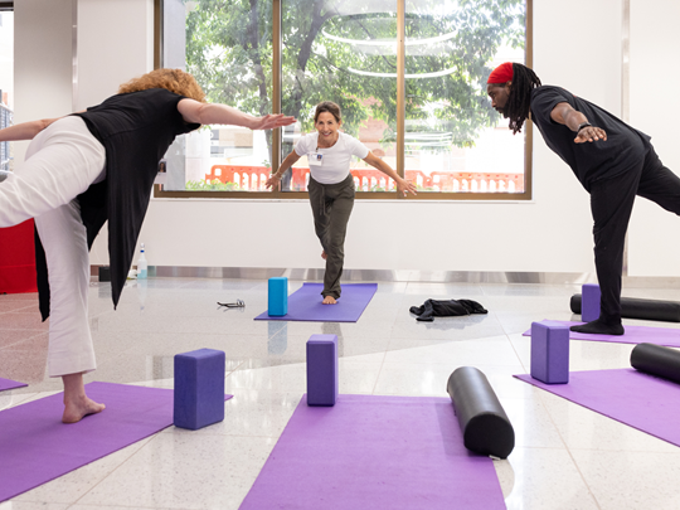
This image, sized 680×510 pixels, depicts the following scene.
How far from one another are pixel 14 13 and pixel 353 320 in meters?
5.97

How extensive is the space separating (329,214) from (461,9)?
3081mm

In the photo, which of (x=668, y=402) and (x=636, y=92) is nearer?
(x=668, y=402)

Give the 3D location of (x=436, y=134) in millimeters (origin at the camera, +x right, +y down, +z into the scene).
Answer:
(996, -1254, 6833)

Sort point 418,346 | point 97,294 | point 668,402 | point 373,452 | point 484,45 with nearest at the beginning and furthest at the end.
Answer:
point 373,452 < point 668,402 < point 418,346 < point 97,294 < point 484,45

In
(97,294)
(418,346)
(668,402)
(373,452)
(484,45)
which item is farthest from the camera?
(484,45)

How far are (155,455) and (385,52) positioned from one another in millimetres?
5838

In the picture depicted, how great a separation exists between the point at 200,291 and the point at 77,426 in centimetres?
373

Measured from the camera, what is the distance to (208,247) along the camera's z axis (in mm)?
6849

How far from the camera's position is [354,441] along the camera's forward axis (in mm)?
1824

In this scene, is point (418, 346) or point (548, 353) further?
point (418, 346)

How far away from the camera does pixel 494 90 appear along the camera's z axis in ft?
11.8

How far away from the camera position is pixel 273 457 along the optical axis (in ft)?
5.56

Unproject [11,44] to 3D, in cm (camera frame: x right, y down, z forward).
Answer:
(-396, -254, 778)

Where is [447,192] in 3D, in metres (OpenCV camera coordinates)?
(1.11, -0.65, 6.83)

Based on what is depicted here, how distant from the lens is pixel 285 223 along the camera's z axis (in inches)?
265

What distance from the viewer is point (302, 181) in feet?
22.9

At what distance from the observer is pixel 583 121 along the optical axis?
9.99ft

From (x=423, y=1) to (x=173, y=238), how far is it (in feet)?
11.8

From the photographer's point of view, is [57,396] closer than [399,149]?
Yes

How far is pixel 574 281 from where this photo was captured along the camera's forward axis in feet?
21.0

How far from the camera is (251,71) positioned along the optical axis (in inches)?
276

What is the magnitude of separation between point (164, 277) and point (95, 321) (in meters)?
2.91
